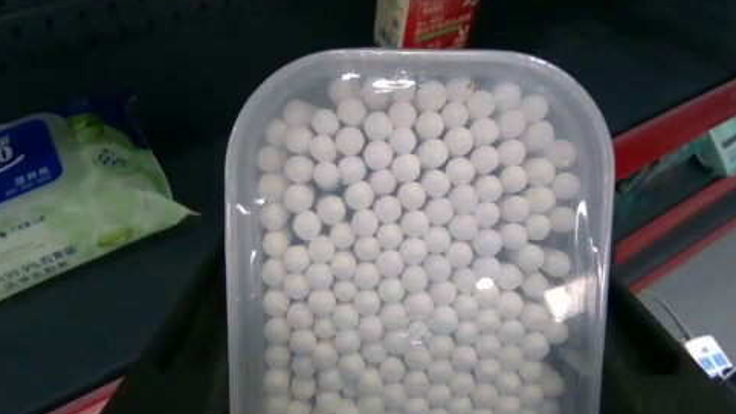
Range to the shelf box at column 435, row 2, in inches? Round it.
16
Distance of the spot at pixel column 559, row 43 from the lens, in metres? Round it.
0.49
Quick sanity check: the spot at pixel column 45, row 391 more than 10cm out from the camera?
Yes.
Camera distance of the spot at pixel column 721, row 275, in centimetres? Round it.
138
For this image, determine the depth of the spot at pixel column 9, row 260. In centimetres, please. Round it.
27
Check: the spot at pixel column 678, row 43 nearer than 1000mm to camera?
Yes.
